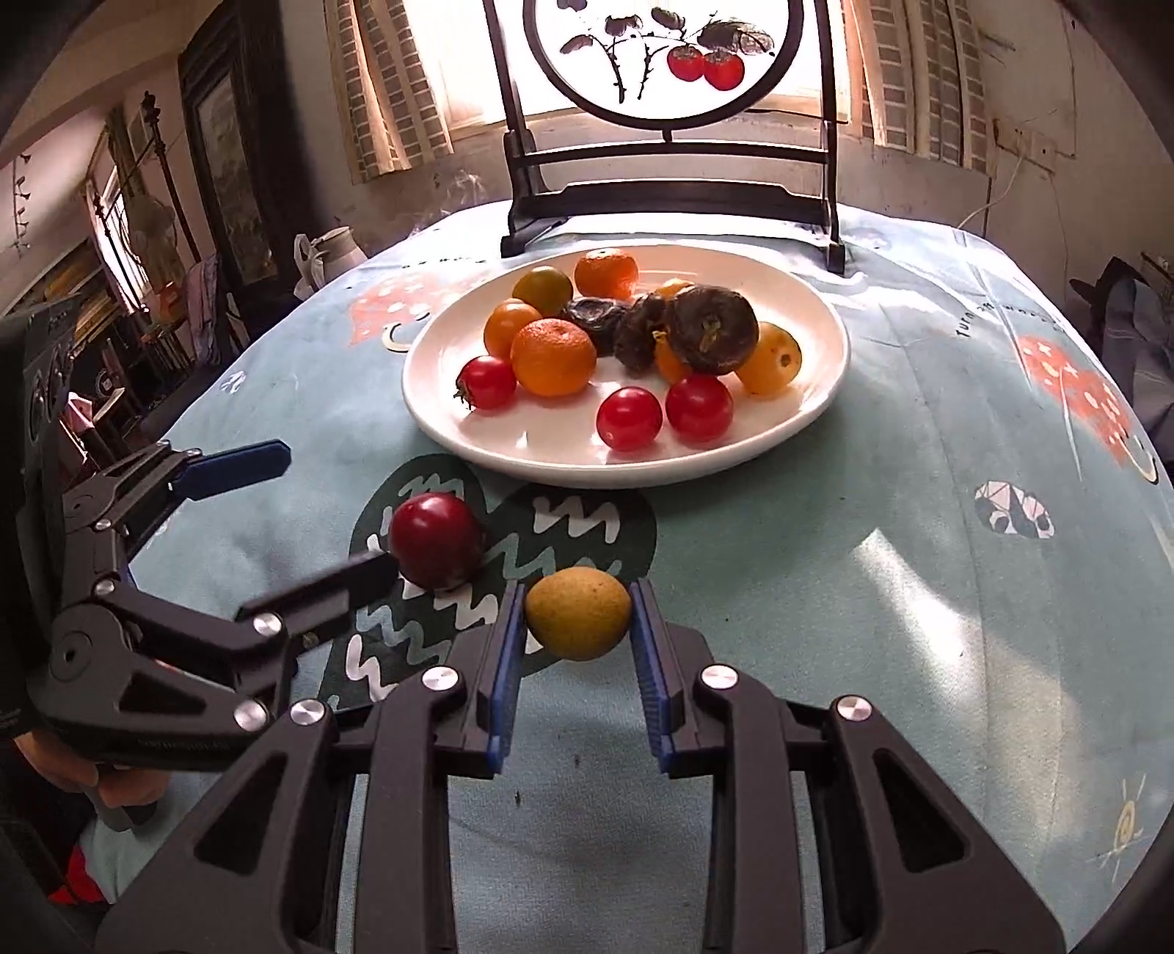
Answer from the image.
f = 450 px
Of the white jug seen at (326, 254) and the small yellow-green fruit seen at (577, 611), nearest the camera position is the small yellow-green fruit.
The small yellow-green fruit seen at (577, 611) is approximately 2.7 centimetres in width.
